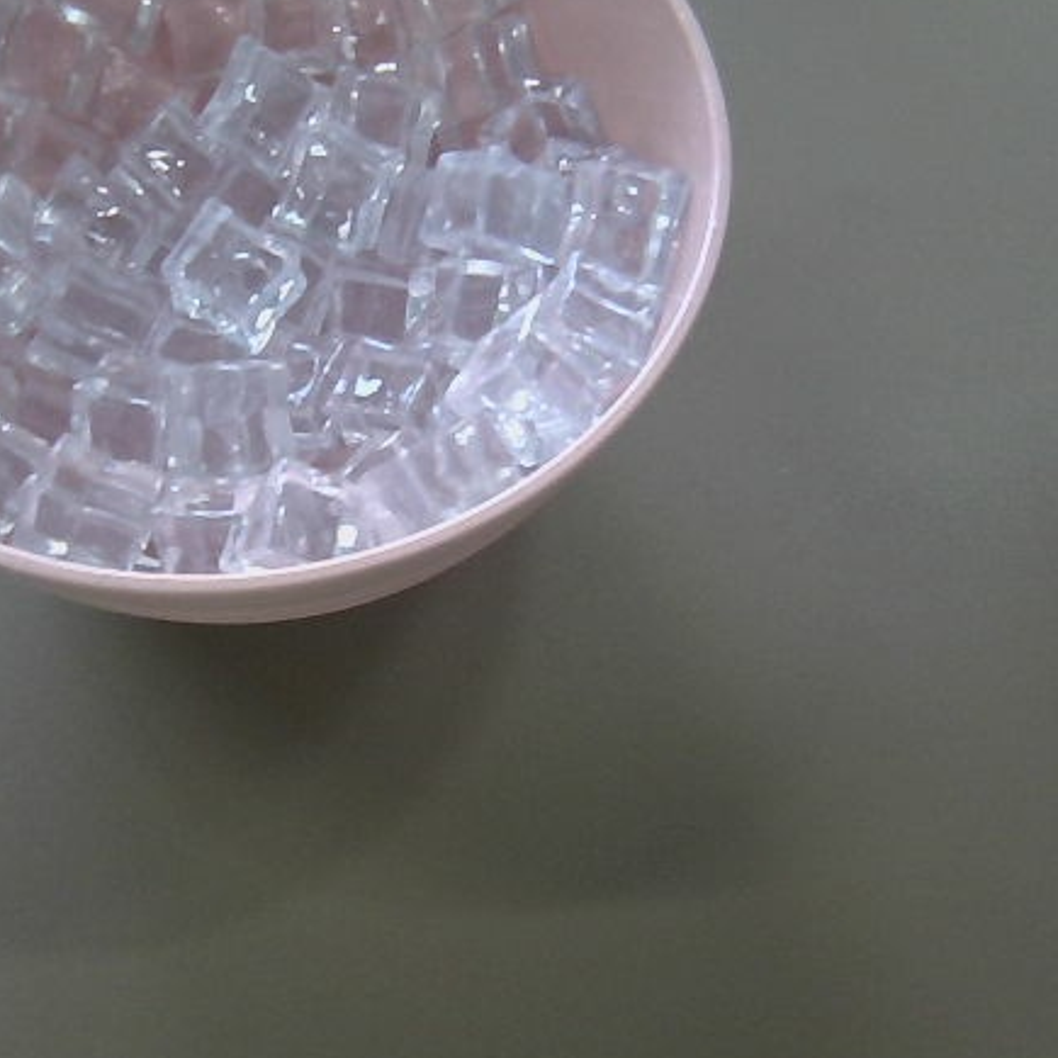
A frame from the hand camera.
- Give your best guess for how wide the ice at (234,276) is. In cm, please. Return JSON.
- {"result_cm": 2.9}
